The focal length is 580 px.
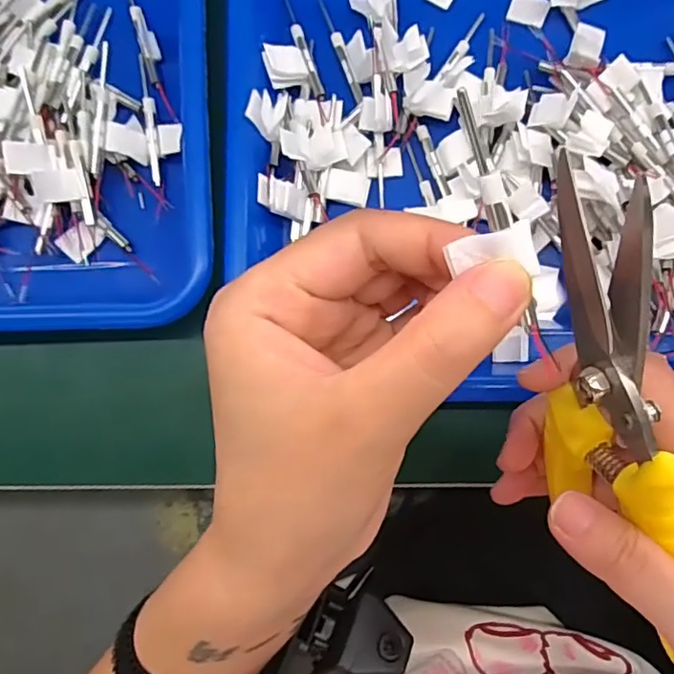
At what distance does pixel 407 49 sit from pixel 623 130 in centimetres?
10.4

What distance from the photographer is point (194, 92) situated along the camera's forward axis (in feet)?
0.960

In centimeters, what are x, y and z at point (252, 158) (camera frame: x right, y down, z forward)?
(-3.4, -8.0, 28.8)

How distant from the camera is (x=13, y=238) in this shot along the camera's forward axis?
0.321 m

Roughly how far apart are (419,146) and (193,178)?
107mm

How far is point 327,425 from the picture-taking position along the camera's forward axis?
14.2 centimetres

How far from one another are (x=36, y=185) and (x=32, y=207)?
0.046 ft

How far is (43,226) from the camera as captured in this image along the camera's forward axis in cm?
31.3

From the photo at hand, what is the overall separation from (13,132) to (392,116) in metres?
0.174

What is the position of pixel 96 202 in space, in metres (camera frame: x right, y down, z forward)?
(-0.111, -0.062, 0.313)

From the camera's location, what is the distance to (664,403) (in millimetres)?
166

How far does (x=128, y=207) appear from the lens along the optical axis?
309mm

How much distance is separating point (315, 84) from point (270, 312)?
0.597 feet

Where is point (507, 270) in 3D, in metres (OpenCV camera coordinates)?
(0.041, -0.015, 0.134)

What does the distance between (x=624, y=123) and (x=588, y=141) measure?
0.060 ft

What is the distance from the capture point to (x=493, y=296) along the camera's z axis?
0.134 metres

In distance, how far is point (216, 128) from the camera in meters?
0.291

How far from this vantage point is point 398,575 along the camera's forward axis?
379 mm
